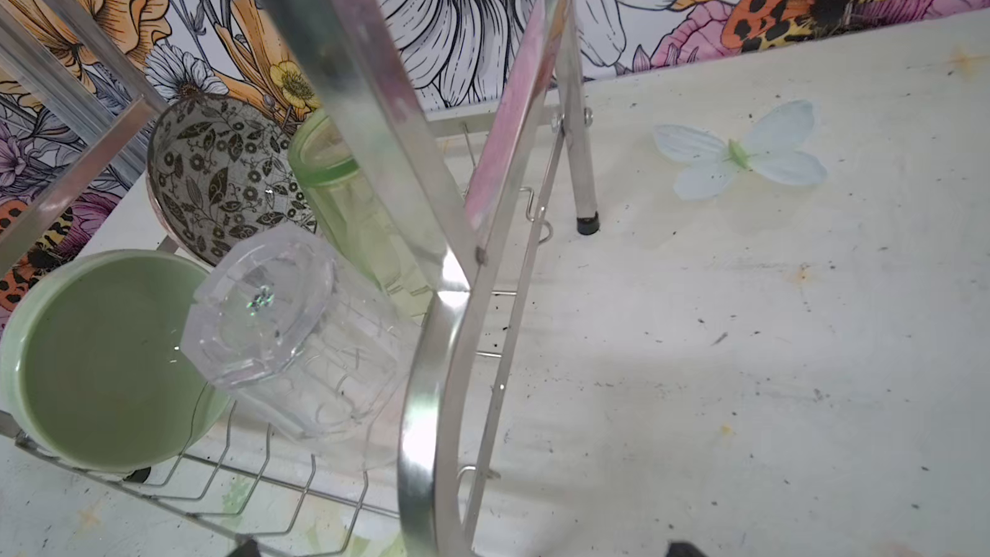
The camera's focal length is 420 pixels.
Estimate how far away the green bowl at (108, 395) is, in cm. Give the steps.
True size ≈ 10.8 cm
Opposite edges: (91, 255), (129, 471)
Size in the image = √((129 − 91)² + (471 − 255)²) = 219 px
Distance = focal length × true size / size in the image = 420 × 10.8 / 219 = 20.7 cm
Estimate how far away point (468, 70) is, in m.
0.446
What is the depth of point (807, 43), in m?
0.332
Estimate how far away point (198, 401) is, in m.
0.259
